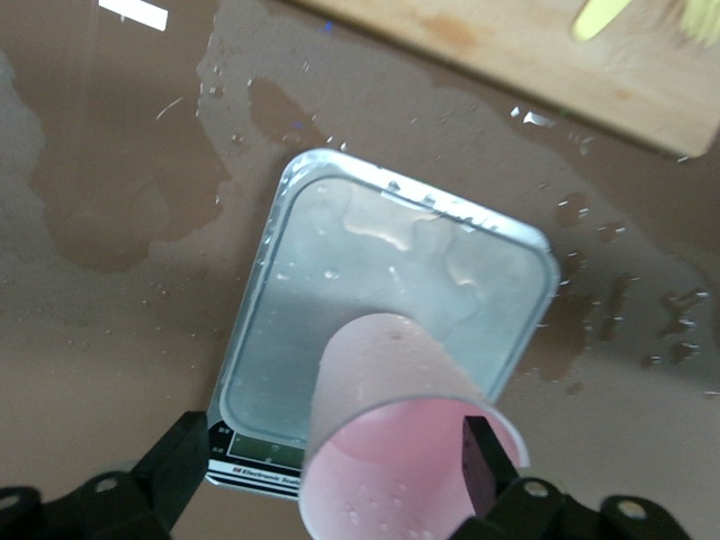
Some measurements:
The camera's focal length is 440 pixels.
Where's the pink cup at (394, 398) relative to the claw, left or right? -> right
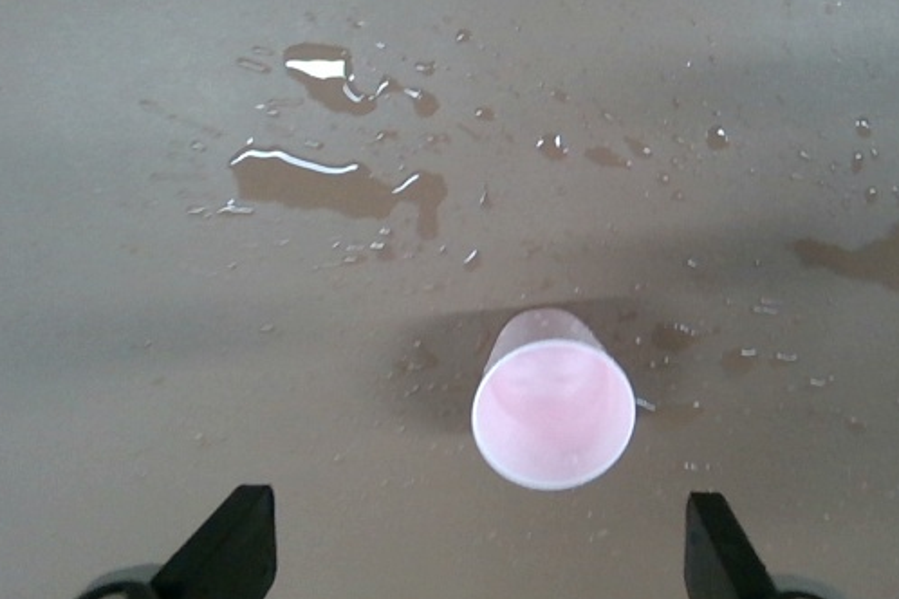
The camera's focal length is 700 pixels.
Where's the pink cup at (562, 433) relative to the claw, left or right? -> right
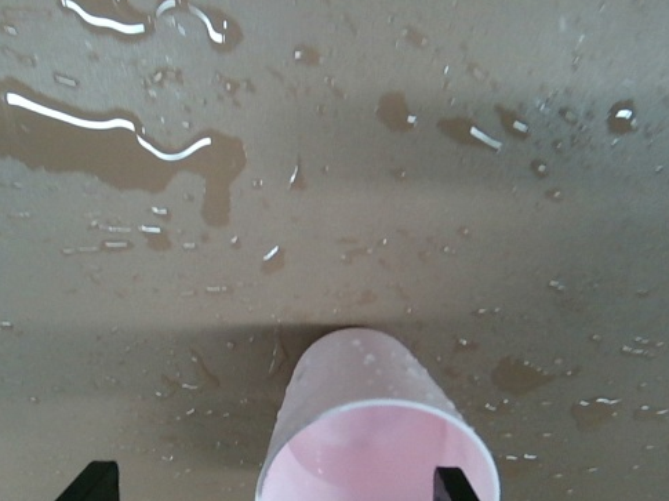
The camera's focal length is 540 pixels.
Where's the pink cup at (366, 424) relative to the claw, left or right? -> right
